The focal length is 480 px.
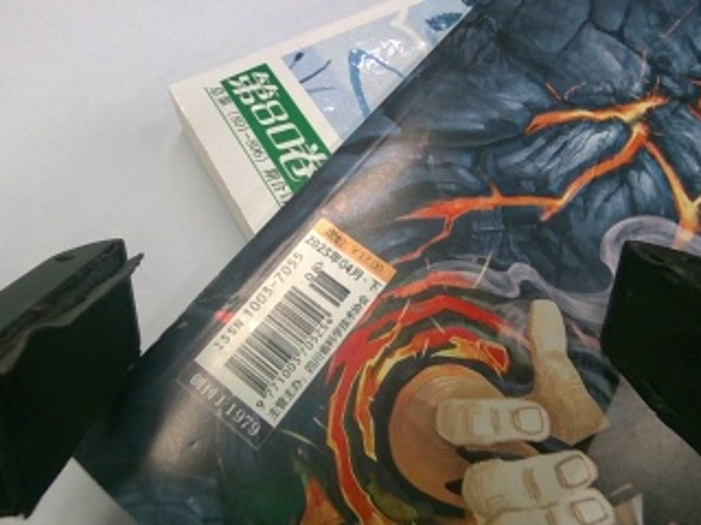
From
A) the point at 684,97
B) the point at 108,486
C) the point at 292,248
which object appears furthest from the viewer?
the point at 684,97

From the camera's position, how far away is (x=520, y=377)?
9.5 cm

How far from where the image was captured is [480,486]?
0.287ft

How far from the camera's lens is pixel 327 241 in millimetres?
102

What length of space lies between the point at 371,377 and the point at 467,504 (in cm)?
2.8

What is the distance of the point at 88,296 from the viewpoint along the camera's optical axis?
73mm

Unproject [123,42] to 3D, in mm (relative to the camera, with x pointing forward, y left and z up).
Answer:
(152, 74, 72)

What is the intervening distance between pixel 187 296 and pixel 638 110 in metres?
0.126

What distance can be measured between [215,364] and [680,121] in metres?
0.129

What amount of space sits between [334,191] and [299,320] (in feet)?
0.101

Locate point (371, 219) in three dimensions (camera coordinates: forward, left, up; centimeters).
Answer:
(10.5, -0.5, 0.9)

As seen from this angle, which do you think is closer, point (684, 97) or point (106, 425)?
point (106, 425)

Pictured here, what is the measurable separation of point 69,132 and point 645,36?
168 millimetres

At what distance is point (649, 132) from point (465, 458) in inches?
3.71

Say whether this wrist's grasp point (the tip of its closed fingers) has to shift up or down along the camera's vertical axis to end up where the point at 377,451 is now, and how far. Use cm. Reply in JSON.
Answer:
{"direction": "down", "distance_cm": 3.3}

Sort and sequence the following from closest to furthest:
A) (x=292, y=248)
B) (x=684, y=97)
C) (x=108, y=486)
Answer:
1. (x=108, y=486)
2. (x=292, y=248)
3. (x=684, y=97)

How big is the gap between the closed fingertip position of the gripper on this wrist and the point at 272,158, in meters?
0.039

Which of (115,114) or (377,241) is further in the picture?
(115,114)

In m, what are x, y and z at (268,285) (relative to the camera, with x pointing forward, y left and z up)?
(0.097, 0.017, -0.005)

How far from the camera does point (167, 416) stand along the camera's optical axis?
7.9 centimetres

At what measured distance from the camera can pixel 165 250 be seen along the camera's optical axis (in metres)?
0.126

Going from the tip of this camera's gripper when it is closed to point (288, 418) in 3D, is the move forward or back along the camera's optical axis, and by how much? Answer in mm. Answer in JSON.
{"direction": "back", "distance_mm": 23}

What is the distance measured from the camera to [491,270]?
10.3 cm

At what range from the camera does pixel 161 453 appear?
8.0cm

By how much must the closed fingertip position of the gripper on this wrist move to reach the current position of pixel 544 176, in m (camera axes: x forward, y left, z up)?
(0.002, -0.039, 0.022)

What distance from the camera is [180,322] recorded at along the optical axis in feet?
0.284
